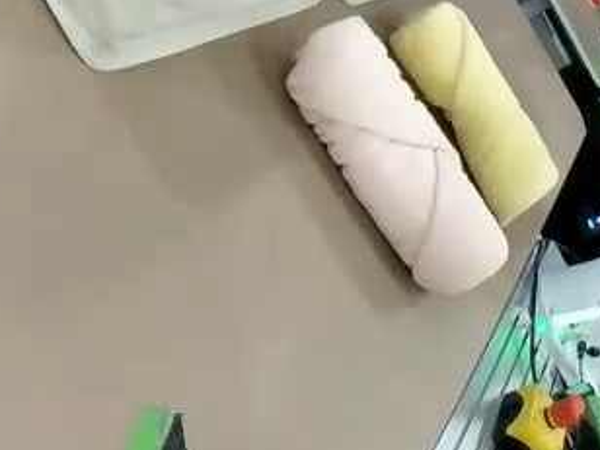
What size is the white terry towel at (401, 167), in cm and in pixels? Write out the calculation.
Real span ~ 21.0 cm
Edges: (311, 36), (481, 282)
Span in the image = sqrt((481 - 311)**2 + (282 - 36)**2) = 299 px
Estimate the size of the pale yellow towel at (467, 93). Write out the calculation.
Real span ~ 20.3 cm
Edges: (419, 16), (533, 200)
Span in the image = sqrt((533 - 419)**2 + (200 - 16)**2) = 216 px
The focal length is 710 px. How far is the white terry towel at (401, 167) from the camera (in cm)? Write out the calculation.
Distance from the camera = focal length * real span / span in the image = 710 * 21.0 / 299 = 49.9 cm
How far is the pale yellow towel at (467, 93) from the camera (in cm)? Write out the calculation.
Distance from the camera = focal length * real span / span in the image = 710 * 20.3 / 216 = 66.7 cm
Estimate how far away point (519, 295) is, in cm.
101.9
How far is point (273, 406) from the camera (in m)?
0.382
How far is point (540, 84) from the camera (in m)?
1.011
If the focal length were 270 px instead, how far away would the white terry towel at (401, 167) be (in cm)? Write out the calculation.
Distance from the camera = focal length * real span / span in the image = 270 * 21.0 / 299 = 19.0 cm
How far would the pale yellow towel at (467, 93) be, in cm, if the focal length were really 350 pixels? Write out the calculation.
Distance from the camera = focal length * real span / span in the image = 350 * 20.3 / 216 = 32.9 cm
